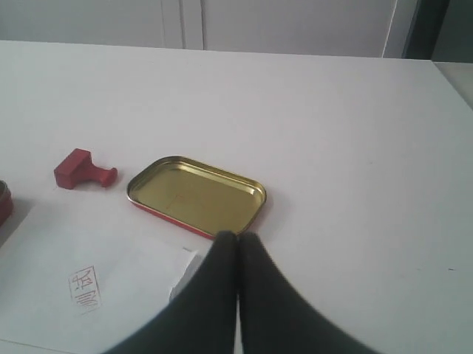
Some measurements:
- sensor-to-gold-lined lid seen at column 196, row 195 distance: 36.8 cm.
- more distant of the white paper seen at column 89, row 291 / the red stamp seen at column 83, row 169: The red stamp.
